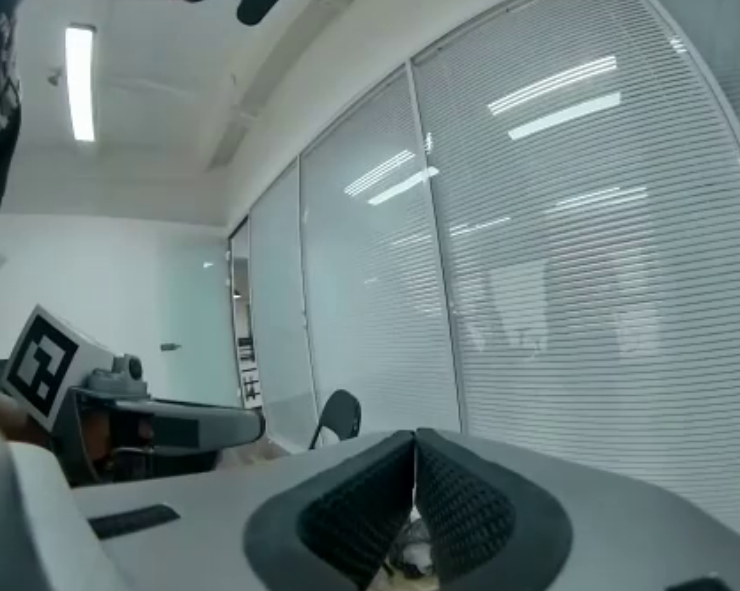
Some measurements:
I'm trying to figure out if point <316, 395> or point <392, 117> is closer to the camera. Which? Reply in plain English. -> Point <392, 117> is the nearer one.
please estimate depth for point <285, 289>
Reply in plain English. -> 2.16 m, roughly.
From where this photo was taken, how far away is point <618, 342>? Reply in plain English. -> About 0.59 m from the camera.
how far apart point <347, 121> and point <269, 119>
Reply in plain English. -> Just about 1.63 m.
